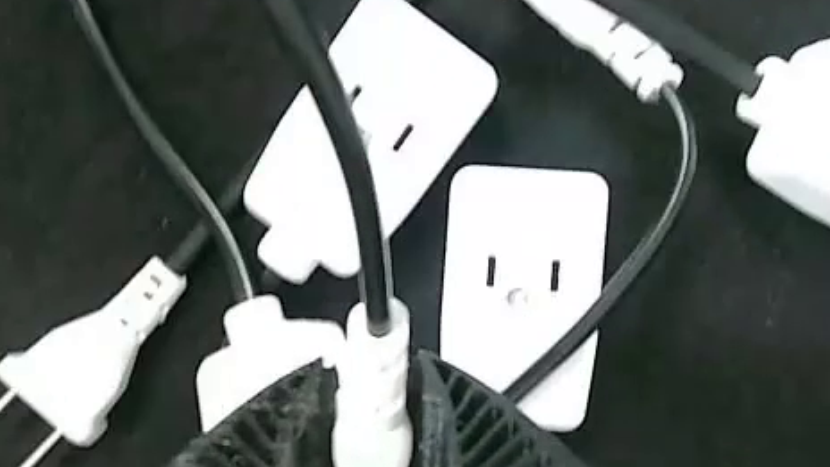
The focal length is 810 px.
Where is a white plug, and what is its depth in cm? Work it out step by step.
Position in the image: (72, 376)
Opposite edges: (53, 328), (108, 410)
Apparent size = sqrt((108 - 53)^2 + (410 - 328)^2) = 99 px
True size: about 2.0 cm
Distance = focal length * true size / apparent size = 810 * 2.0 / 99 = 16.4 cm
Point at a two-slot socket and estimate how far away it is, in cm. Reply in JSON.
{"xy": [403, 140], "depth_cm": 15.0}
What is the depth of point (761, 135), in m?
0.155
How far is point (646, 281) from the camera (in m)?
0.168
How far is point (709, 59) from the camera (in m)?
0.154
